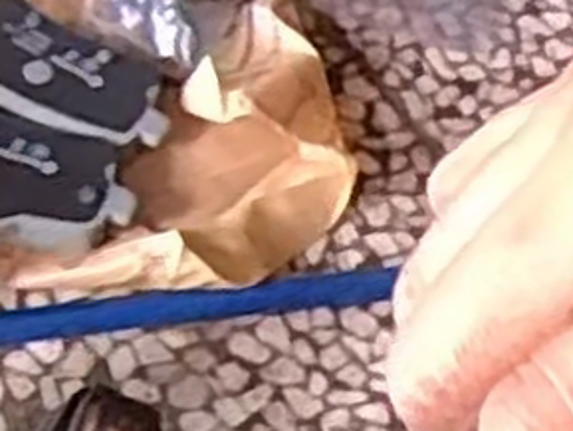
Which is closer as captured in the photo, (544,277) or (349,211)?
(544,277)

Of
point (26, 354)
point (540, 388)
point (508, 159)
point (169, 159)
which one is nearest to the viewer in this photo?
point (540, 388)

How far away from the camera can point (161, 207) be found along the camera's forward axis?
53.3 cm

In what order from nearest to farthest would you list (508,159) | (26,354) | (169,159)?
1. (508,159)
2. (26,354)
3. (169,159)

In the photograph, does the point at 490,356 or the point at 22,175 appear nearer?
the point at 490,356

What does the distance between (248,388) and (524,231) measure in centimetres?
33.0

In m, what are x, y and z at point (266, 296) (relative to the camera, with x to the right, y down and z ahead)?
(-0.007, 0.029, 0.511)

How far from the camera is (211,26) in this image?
1.922 ft

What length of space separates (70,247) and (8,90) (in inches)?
2.95

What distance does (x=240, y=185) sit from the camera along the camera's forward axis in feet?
1.78

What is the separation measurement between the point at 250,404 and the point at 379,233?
93 mm

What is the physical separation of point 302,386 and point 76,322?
0.08 meters

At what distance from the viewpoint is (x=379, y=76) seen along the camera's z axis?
1.959ft

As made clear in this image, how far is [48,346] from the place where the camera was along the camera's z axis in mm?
495

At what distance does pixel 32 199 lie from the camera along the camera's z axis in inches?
19.96

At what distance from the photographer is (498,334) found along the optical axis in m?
0.18

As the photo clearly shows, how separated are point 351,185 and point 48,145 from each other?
0.380 ft

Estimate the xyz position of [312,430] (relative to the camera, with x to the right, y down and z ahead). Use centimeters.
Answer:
(0.9, 7.3, 49.3)

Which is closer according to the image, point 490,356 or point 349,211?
point 490,356

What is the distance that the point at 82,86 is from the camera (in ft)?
1.80

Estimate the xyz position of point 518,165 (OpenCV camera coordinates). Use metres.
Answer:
(0.031, -0.007, 0.191)

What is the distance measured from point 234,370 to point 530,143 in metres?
0.32

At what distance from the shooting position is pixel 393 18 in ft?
2.03
